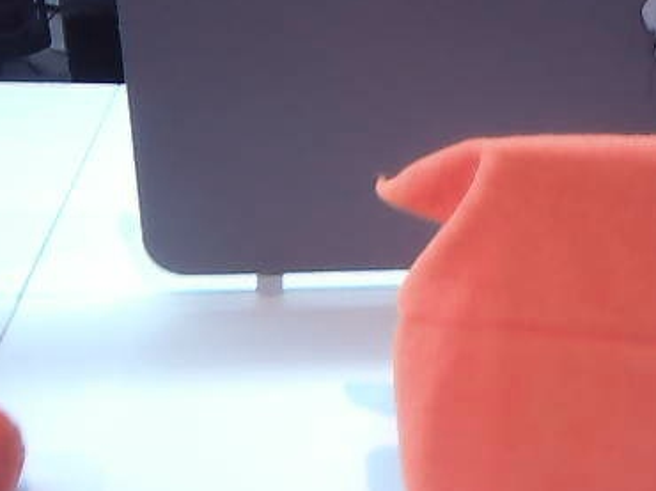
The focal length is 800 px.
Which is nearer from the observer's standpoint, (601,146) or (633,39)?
(601,146)

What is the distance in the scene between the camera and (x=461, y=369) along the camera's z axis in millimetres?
380

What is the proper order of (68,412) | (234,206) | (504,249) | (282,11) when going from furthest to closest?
(234,206), (282,11), (68,412), (504,249)

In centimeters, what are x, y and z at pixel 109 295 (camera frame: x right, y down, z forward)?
(-18.3, 4.2, 70.2)

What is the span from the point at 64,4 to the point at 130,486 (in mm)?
3569

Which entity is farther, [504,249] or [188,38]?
[188,38]

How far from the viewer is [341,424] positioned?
0.54 metres

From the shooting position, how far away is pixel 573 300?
38.5cm

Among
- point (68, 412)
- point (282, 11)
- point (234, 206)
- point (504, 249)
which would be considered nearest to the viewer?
point (504, 249)

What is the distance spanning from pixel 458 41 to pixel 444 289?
1.010 ft

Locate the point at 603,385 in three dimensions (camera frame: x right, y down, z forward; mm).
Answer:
(138, 70, 391)

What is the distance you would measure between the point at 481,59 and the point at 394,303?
217 mm

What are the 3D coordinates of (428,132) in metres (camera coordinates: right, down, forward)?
(0.082, -0.093, 0.654)

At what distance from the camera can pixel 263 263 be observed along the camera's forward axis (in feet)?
2.27

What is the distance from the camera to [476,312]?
14.92 inches

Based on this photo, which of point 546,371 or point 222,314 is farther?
point 222,314

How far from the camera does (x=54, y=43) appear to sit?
364.9cm

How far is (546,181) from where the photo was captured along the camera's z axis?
1.239 ft

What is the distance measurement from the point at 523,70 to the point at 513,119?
4.1cm

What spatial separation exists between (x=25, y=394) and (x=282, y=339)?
184 mm

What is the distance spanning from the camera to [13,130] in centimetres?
110.5

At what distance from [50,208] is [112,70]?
3.00 m

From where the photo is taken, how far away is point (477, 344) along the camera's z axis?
0.38 meters
